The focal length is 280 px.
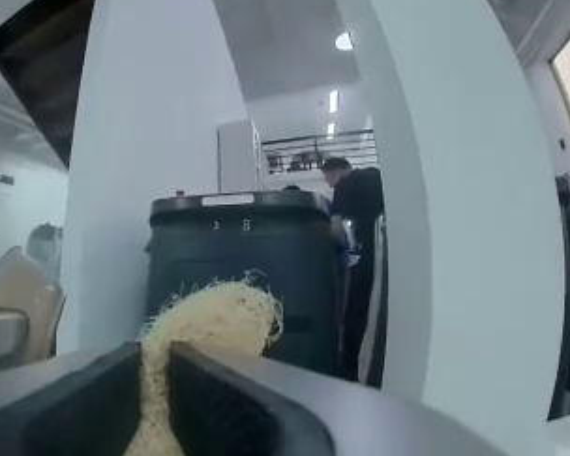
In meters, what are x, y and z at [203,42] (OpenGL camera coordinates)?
(-0.509, 1.413, -1.847)

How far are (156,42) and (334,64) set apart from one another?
479.2 cm

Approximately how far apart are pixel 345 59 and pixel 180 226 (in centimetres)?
550.6

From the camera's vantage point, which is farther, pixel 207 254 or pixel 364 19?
pixel 207 254

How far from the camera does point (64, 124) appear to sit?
184.6cm

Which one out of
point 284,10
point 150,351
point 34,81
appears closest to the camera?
point 150,351

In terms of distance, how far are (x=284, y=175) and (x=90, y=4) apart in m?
4.813

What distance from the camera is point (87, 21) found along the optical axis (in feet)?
4.036

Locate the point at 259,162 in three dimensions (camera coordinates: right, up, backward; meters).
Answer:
(-0.177, 0.503, -2.194)

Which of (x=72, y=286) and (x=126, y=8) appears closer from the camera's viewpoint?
(x=72, y=286)

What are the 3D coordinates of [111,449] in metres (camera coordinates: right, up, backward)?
(-0.053, -0.083, -0.075)

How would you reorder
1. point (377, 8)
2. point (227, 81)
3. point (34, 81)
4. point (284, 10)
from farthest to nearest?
point (284, 10), point (227, 81), point (34, 81), point (377, 8)

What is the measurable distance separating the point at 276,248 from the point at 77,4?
1.823 metres

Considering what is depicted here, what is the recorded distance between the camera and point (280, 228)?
737mm

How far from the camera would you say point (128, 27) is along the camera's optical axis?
0.869 m

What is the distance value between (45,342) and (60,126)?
2631mm

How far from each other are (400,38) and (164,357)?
48.4 cm

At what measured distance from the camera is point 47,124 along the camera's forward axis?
1.719 meters

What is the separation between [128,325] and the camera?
870 millimetres

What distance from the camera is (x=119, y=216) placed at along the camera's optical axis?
82.9cm

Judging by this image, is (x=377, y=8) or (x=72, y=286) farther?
(x=72, y=286)

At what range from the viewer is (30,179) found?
258.9cm

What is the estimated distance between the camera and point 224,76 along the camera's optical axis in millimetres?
2345
